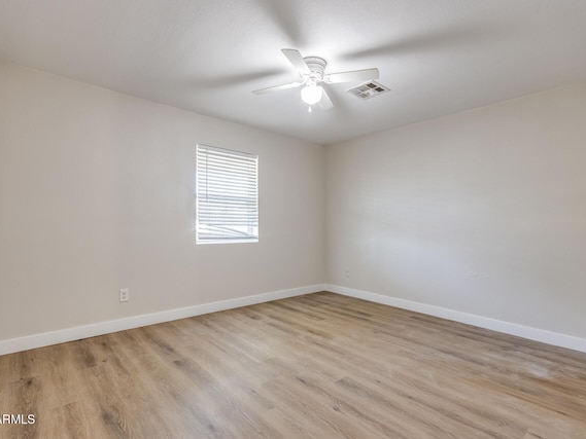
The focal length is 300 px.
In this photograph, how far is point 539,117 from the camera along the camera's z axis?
2.89m

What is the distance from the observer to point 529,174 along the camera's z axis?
116 inches

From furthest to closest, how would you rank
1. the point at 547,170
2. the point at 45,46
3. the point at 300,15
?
1. the point at 547,170
2. the point at 45,46
3. the point at 300,15

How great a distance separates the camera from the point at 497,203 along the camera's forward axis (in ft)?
10.3

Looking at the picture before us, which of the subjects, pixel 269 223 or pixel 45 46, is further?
pixel 269 223

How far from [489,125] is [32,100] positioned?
4.30 m

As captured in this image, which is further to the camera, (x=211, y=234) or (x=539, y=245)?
(x=211, y=234)

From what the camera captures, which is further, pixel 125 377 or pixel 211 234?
pixel 211 234

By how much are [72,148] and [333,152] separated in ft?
11.1

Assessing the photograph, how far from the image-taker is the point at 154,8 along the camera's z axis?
180 centimetres

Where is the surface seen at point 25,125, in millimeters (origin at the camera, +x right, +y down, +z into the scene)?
(-2212, -773, 2480)

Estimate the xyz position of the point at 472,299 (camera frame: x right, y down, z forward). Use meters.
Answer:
(1.94, 0.87, 3.28)

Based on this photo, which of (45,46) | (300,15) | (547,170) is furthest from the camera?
(547,170)

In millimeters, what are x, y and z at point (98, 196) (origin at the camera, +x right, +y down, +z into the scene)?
(-1825, -212, 2818)

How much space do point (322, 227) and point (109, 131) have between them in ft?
10.4

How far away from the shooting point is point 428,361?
2.36 m

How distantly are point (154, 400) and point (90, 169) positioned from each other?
2.11 metres

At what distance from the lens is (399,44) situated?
213 centimetres

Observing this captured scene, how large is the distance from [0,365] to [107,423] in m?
1.29

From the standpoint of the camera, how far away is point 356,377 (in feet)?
6.86

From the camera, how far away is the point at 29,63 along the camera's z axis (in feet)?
7.90

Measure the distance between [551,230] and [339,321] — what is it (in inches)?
86.7

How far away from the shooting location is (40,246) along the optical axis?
2.52 meters
